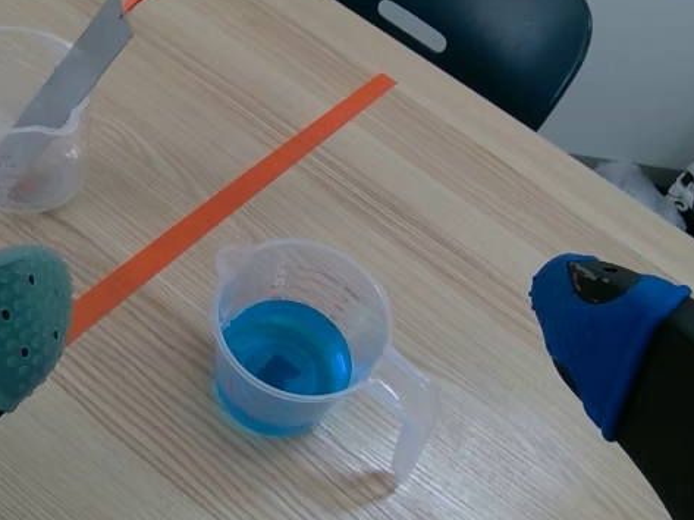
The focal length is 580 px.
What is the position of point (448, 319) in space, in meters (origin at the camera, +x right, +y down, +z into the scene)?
(0.075, 0.044, 0.425)

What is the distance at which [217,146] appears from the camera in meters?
0.458

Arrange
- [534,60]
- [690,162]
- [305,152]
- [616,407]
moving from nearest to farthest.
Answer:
1. [616,407]
2. [305,152]
3. [534,60]
4. [690,162]

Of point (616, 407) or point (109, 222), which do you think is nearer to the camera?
point (616, 407)

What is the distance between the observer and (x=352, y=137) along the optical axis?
1.667ft

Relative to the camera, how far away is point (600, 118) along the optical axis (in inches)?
63.20

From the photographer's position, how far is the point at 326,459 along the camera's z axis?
342 millimetres

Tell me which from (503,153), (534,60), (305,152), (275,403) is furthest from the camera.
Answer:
(534,60)

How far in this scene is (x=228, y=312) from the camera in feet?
1.055

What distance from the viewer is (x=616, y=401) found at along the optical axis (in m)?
0.093

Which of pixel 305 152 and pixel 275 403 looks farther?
pixel 305 152

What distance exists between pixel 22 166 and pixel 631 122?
1673 mm

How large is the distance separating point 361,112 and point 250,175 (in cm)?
14.0

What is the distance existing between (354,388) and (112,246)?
0.664 feet

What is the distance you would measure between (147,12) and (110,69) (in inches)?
3.61

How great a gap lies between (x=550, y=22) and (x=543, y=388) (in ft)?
1.488

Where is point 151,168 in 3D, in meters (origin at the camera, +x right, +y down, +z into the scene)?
(-0.145, -0.068, 0.428)

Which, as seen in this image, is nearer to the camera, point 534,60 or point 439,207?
point 439,207

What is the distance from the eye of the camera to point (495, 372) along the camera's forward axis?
0.410m

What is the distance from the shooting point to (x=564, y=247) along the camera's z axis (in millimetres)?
504

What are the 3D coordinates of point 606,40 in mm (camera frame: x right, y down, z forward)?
(635, -537, 1380)

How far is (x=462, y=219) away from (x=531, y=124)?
275 millimetres

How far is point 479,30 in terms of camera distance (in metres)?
0.702
